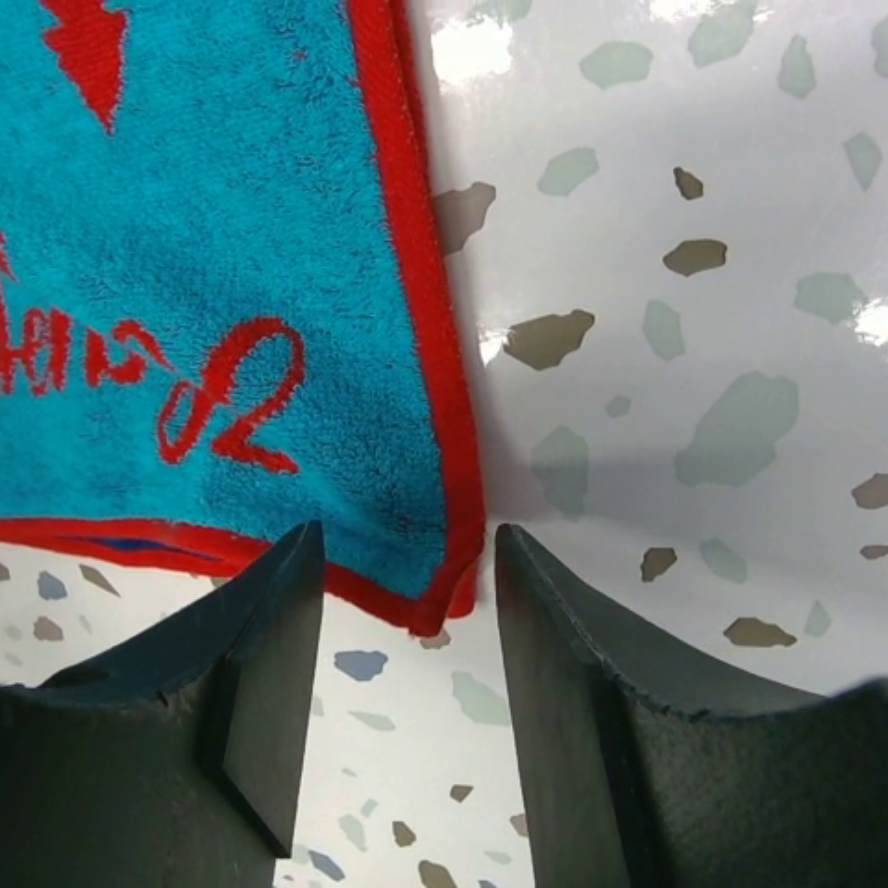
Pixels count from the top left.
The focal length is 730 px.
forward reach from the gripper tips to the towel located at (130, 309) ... 2.6 in
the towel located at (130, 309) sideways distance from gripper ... left by 2.8 in
